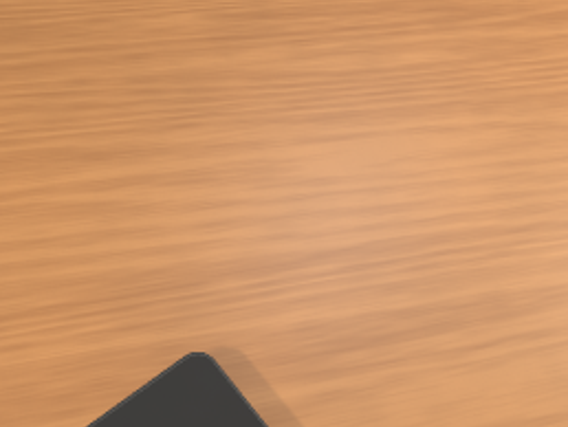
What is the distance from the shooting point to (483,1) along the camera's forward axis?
1.572 ft

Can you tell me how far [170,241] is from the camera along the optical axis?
12.81 inches

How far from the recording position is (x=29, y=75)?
1.168ft

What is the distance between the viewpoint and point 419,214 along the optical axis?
1.221 feet

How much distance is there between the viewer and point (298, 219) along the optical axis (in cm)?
35.1

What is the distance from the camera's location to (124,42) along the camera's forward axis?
0.39 meters

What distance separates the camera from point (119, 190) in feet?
1.09

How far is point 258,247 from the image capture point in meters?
0.34

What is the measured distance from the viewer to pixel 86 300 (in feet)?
0.98
